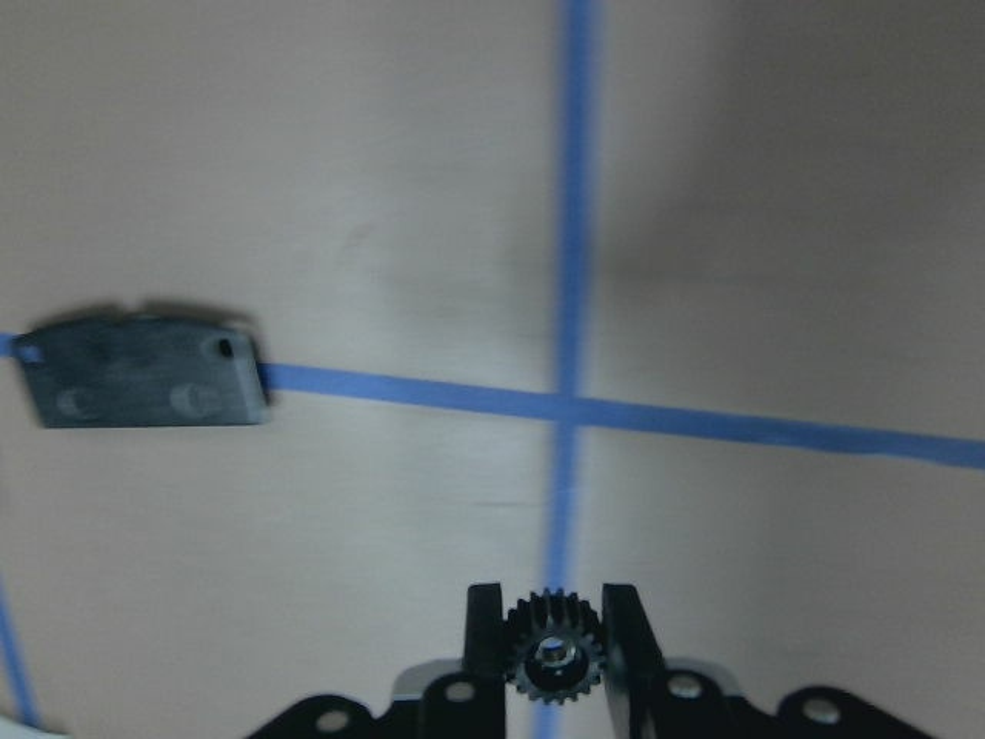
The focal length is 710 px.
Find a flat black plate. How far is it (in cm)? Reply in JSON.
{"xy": [146, 377], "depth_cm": 25.3}
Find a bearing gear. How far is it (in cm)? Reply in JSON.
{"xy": [550, 668], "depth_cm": 12.3}
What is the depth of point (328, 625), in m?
0.292
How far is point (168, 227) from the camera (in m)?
0.238
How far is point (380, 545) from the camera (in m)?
0.274
